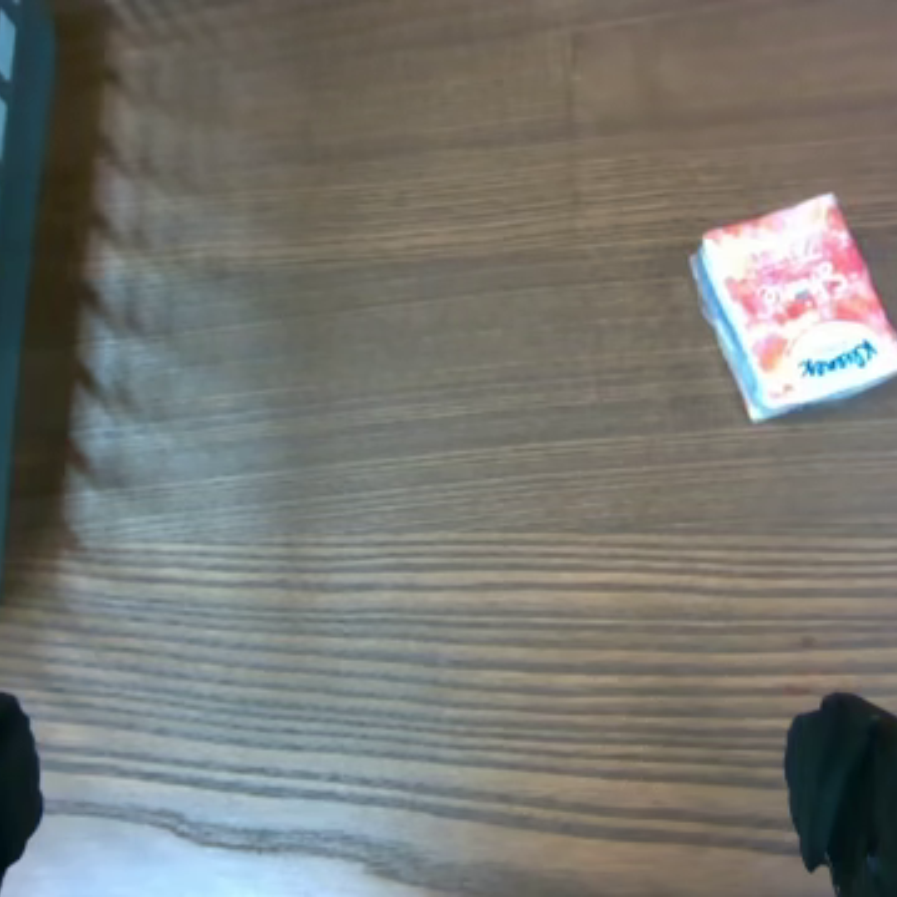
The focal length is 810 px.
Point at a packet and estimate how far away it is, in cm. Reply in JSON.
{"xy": [791, 307], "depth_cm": 30.0}
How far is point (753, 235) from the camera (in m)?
0.306
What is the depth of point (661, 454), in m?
0.326
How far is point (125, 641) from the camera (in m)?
0.344
